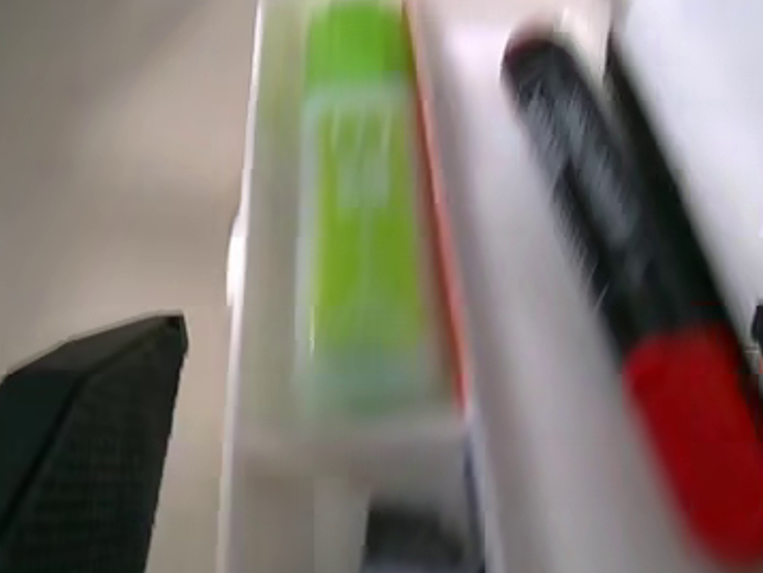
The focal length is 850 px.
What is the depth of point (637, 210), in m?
0.147
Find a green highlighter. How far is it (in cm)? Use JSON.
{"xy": [366, 355], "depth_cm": 13.9}
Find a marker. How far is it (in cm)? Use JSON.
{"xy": [695, 400], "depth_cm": 12.4}
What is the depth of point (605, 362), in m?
0.148
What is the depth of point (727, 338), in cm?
13.1
